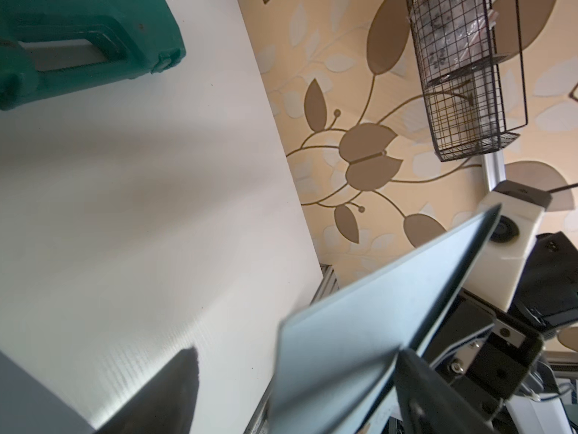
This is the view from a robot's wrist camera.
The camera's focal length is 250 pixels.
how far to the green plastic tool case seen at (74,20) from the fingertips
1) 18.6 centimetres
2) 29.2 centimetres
2

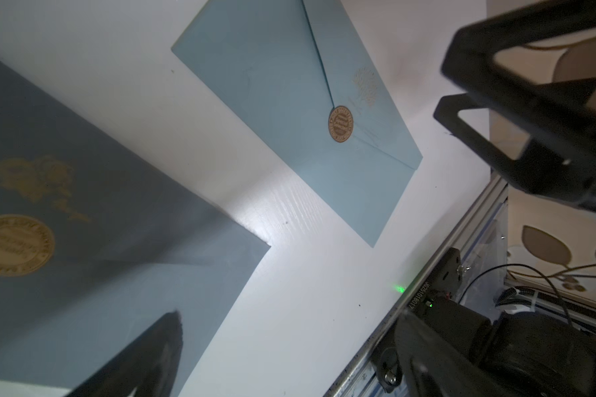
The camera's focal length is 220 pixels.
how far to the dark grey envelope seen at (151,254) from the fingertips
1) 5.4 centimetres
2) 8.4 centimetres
2

